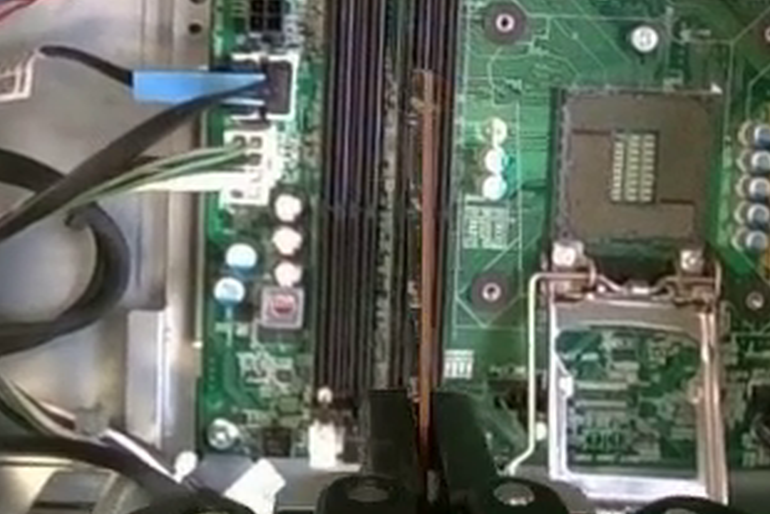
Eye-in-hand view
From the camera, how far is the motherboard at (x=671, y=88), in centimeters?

27.3 centimeters

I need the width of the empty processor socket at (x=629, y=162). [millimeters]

43 millimeters

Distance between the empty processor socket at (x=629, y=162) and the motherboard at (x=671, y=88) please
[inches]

0.9 inches

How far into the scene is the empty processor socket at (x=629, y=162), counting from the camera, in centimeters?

27.3 centimeters

